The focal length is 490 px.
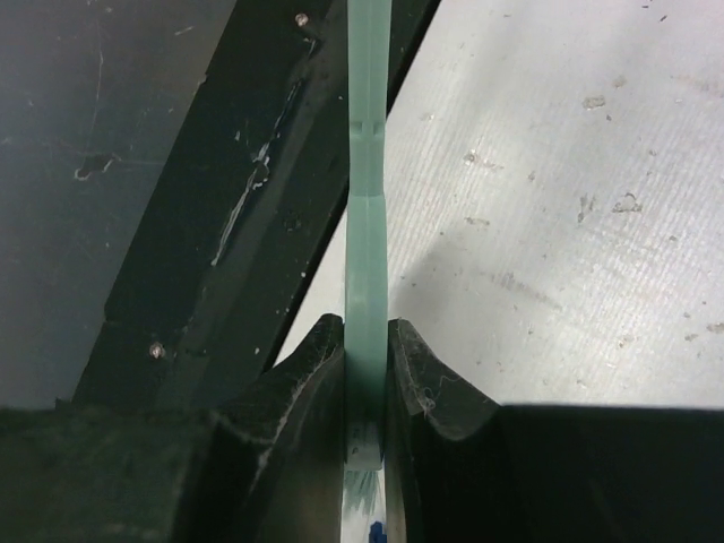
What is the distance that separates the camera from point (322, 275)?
1.006ft

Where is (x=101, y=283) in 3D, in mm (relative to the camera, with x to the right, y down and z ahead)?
(-189, 9, 358)

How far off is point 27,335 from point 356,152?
37.2 centimetres

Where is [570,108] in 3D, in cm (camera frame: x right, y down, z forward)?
(11.6, -9.1, 26.9)

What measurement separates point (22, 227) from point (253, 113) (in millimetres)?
216

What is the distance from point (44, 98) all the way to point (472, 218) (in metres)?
0.351

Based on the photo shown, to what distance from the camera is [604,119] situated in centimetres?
26.3

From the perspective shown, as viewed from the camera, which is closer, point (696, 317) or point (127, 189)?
point (696, 317)

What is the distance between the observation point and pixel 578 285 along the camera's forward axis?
0.854 feet

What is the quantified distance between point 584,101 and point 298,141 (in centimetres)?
17.2

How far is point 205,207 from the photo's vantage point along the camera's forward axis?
1.099 feet

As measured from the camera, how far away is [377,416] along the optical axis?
11.4 centimetres

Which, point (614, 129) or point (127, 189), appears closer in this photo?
point (614, 129)

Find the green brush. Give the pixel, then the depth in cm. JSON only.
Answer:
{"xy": [367, 169], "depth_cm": 11.5}

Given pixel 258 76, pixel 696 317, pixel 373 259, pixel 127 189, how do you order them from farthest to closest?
pixel 127 189
pixel 258 76
pixel 696 317
pixel 373 259

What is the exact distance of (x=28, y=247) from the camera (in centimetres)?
38.4

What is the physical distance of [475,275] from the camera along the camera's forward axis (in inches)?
10.95

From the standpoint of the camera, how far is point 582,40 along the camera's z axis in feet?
0.886
